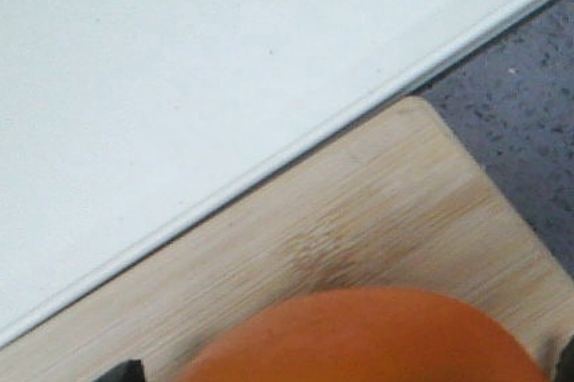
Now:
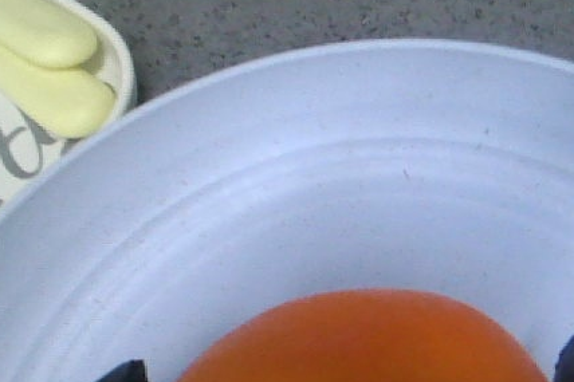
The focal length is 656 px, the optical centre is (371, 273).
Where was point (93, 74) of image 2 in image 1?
out of view
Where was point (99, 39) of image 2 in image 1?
out of view
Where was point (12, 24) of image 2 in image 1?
out of view
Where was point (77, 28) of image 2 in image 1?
out of view
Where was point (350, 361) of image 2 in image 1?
moved
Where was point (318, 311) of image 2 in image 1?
moved
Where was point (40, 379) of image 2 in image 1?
out of view
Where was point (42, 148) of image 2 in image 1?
out of view
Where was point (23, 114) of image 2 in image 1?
out of view
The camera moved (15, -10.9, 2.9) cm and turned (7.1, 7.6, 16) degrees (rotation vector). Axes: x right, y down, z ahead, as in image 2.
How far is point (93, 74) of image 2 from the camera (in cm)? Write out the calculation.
In image 1: out of view, so can't triangulate
Depth ~ 20.4 cm
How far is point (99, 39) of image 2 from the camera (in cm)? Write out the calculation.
In image 1: out of view, so can't triangulate
Depth ~ 20.5 cm
